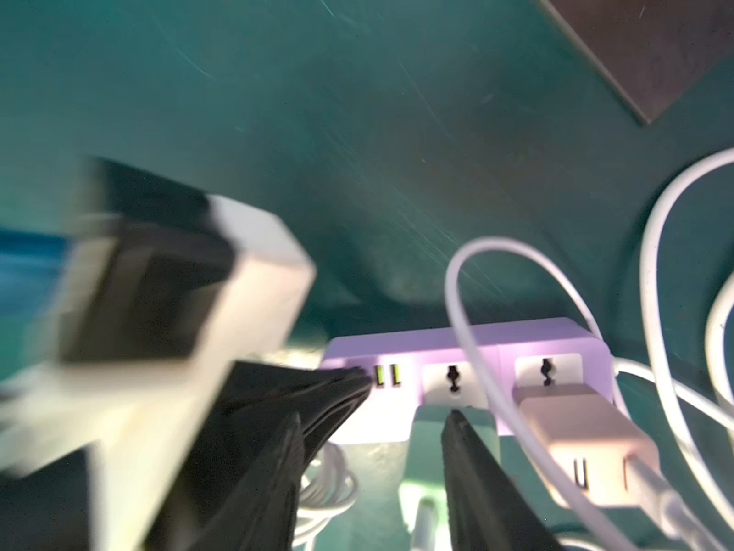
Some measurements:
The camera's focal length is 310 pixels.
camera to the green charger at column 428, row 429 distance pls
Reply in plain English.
By my estimate, the green charger at column 428, row 429 is 146 millimeters from the camera.

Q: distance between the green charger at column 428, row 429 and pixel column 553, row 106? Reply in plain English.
The 3D distance between the green charger at column 428, row 429 and pixel column 553, row 106 comes to 179 millimeters.

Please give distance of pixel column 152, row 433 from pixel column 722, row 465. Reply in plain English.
The distance from pixel column 152, row 433 to pixel column 722, row 465 is 303 millimeters.

